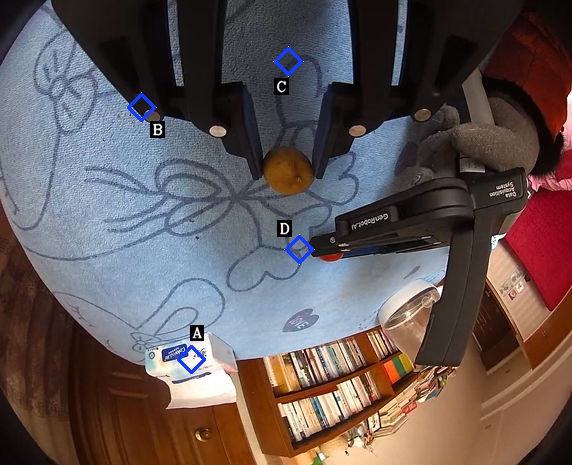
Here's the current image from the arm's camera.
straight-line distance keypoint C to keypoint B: 9.0 centimeters
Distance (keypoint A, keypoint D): 21.8 centimeters
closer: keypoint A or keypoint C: Keypoint C
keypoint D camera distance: 21.4 centimeters
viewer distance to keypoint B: 5.7 centimeters
